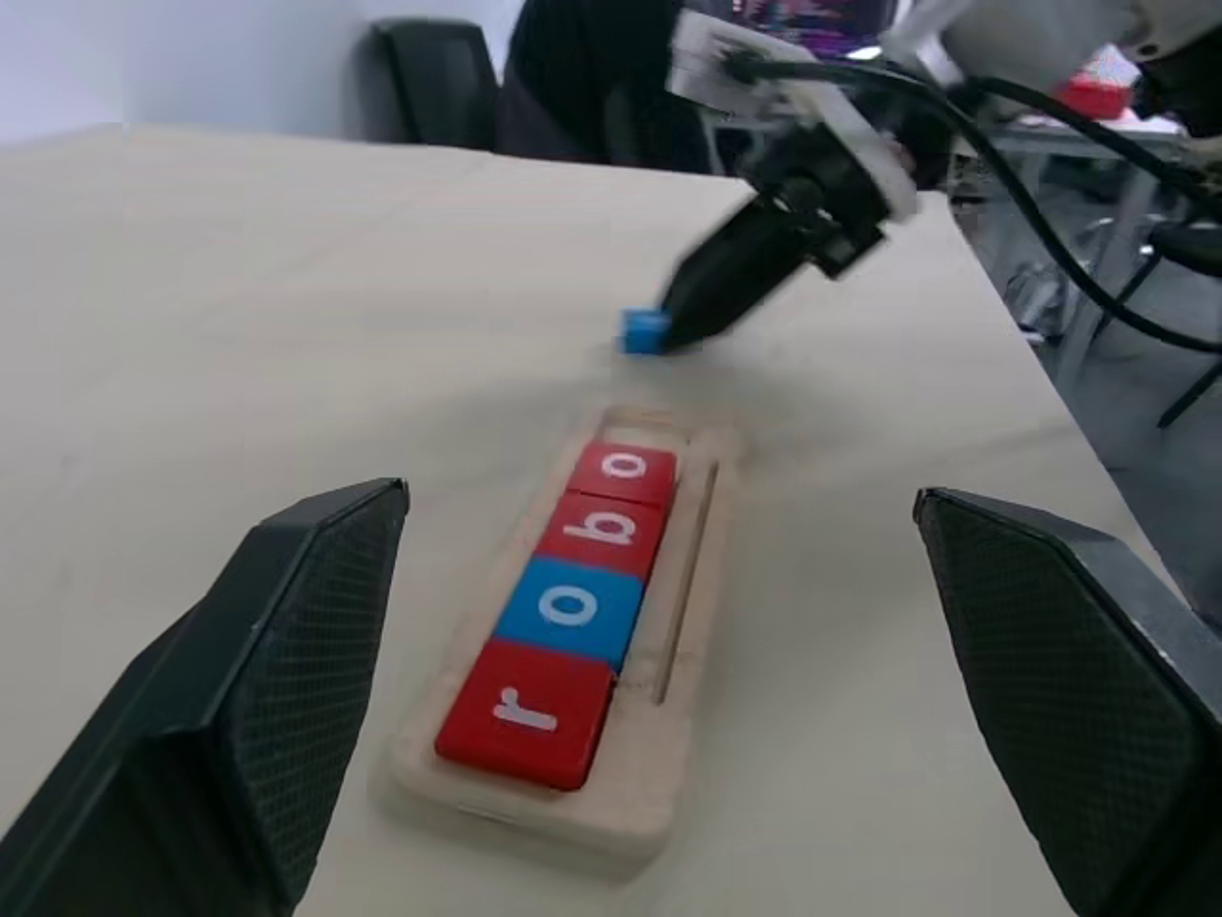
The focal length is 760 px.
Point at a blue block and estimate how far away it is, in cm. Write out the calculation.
Location: (575, 610)
Edge pixels: (516, 592), (633, 627)
Size in the image = √((633 − 516)² + (627 − 592)²) = 122 px
True size ≈ 3.2 cm
Depth = focal length × true size ÷ size in the image = 760 × 3.2 ÷ 122 = 19.9 cm
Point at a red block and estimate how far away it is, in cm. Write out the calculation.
Location: (527, 711)
Edge pixels: (459, 694), (599, 731)
Size in the image = √((599 − 459)² + (731 − 694)²) = 145 px
True size ≈ 3.2 cm
Depth = focal length × true size ÷ size in the image = 760 × 3.2 ÷ 145 = 16.8 cm
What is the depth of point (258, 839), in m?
0.063
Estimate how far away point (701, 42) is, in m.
0.264
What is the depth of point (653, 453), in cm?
26.1
